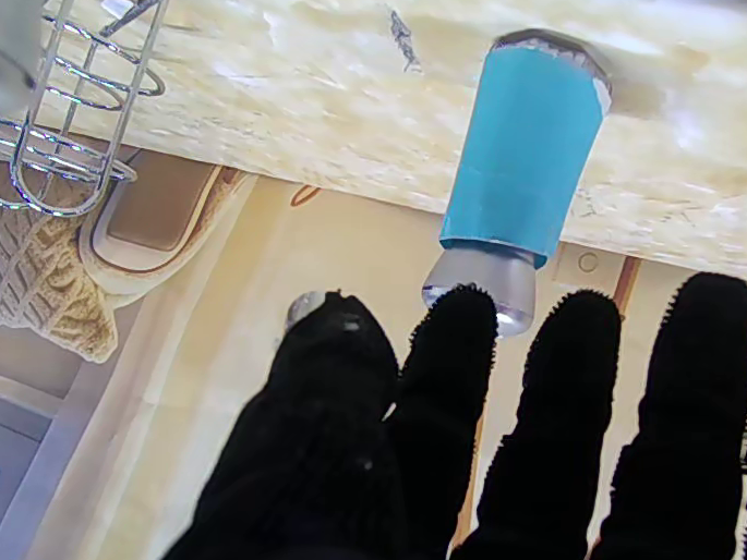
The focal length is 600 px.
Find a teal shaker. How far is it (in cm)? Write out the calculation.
Position in the image: (520, 171)
Edges: (459, 159), (572, 200)
Span in pixels = √((572 − 459)² + (200 − 159)²) = 120 px
Real span ≈ 3.8 cm
Distance from the camera = focal length × real span ÷ span in pixels = 600 × 3.8 ÷ 120 = 19.0 cm
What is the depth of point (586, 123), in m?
0.187
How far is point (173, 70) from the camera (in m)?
0.311
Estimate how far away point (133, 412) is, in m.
0.501
